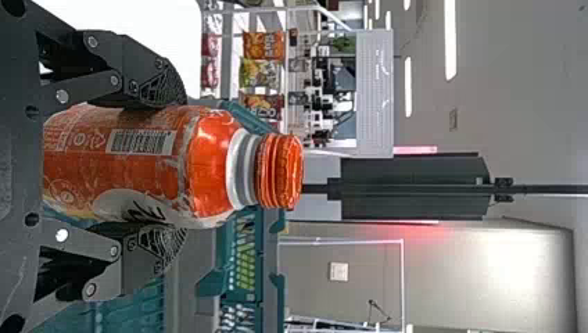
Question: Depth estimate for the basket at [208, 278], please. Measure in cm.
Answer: 26.8 centimetres

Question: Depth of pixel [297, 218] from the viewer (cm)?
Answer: 228.8 centimetres

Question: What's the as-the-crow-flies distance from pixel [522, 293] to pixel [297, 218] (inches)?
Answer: 63.0 inches

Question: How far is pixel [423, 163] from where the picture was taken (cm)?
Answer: 151.4 centimetres

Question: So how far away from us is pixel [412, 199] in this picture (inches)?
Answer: 57.9 inches

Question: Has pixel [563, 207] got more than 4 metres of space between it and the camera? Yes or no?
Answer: no

